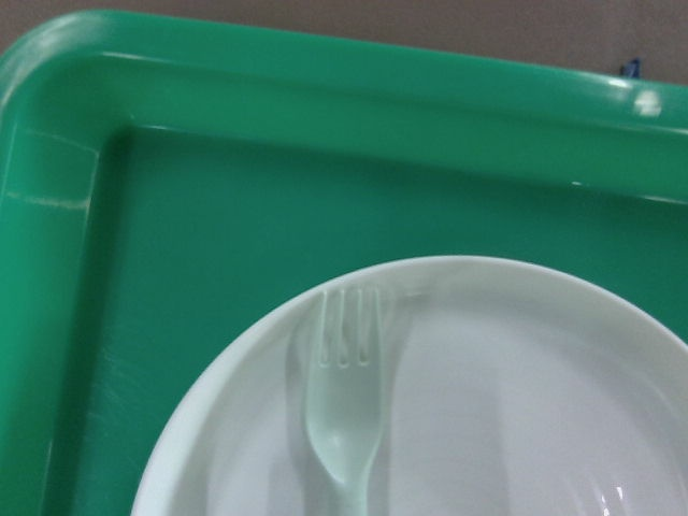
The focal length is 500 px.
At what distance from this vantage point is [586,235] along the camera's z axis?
0.521 feet

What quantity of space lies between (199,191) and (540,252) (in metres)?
0.111

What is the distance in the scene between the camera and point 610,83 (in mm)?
129

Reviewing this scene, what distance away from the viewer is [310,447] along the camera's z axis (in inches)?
5.91

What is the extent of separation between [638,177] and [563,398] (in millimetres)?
71

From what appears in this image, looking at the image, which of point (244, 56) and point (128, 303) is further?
point (128, 303)

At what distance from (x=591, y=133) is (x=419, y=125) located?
0.154 feet

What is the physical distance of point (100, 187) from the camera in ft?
0.531

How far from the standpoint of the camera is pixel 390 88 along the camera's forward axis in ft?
0.431

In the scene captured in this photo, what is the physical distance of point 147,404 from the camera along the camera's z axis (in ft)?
0.520

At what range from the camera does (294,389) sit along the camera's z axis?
0.151m

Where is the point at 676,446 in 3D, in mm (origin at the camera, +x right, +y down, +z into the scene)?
(100, 56, 149)

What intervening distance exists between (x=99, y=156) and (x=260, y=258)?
0.062 metres

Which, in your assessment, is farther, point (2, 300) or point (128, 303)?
point (128, 303)

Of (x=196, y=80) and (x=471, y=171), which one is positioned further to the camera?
(x=471, y=171)

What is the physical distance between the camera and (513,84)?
12.9cm

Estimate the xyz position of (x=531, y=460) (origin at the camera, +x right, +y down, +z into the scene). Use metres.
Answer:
(0.057, 0.061, 0.151)

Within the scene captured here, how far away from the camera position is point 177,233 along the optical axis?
16.1 centimetres

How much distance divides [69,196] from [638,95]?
165 millimetres

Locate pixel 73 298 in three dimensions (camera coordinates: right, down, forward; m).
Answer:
(-0.086, 0.012, 0.158)

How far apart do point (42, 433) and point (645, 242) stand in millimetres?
198
